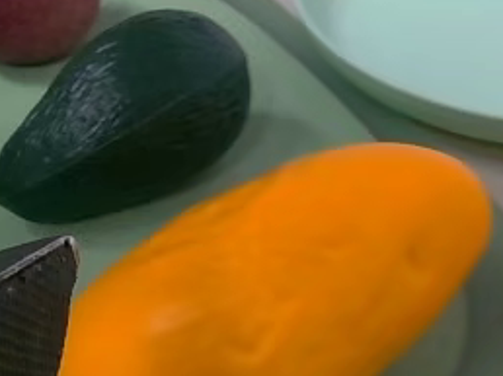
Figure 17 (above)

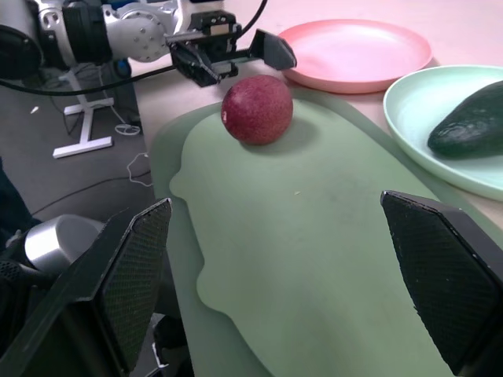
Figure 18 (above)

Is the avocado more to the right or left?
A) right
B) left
A
